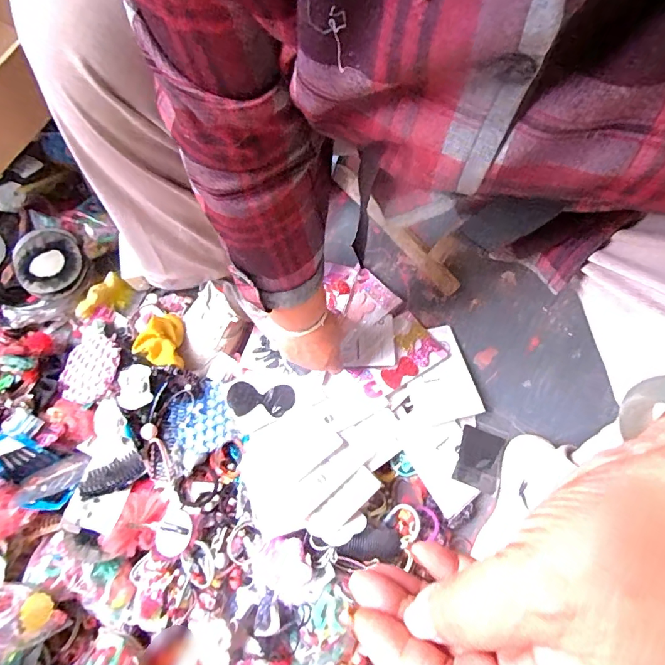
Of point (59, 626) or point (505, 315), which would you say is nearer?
point (59, 626)

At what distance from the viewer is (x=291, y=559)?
533mm

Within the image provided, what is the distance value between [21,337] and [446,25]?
0.741 metres

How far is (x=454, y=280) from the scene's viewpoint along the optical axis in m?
0.691

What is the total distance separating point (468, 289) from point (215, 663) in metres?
0.615

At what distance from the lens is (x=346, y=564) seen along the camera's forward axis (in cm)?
54.4

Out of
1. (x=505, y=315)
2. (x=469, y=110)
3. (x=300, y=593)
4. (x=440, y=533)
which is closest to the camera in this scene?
(x=469, y=110)

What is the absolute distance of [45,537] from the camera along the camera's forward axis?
1.867 ft

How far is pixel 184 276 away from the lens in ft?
1.787

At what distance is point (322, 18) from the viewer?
6.34 inches

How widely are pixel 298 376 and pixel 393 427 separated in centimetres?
15.2

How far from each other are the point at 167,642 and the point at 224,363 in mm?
356

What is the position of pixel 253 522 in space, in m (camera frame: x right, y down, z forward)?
(-0.099, 0.238, 0.553)

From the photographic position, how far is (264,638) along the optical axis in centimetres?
51.7

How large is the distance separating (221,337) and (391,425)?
10.79 inches

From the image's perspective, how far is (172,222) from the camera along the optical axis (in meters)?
0.454

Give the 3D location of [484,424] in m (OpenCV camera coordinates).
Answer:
(0.220, 0.134, 0.639)

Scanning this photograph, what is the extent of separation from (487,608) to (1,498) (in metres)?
0.650

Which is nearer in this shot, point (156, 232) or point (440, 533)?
point (156, 232)

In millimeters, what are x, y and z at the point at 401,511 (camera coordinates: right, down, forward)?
(94, 243, 598)

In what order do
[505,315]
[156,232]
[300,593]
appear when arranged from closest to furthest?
1. [156,232]
2. [300,593]
3. [505,315]

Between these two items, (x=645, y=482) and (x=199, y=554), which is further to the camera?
(x=199, y=554)

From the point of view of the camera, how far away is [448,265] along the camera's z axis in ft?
2.332
